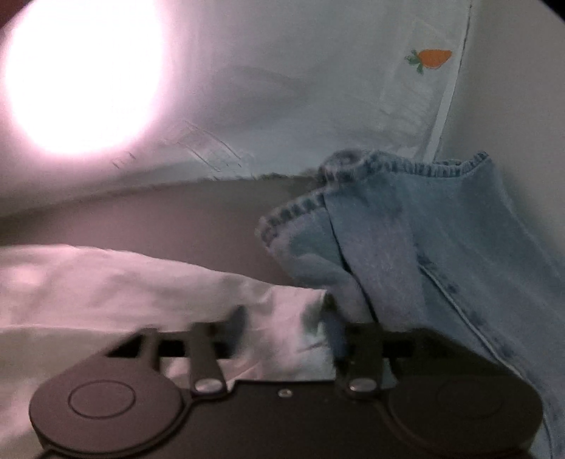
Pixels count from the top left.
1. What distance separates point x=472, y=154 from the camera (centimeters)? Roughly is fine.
33 cm.
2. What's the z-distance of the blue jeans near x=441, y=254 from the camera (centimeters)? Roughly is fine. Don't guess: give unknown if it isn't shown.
16 cm.
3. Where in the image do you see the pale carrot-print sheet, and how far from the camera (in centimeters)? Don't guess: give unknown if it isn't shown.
x=318, y=88, 28 cm
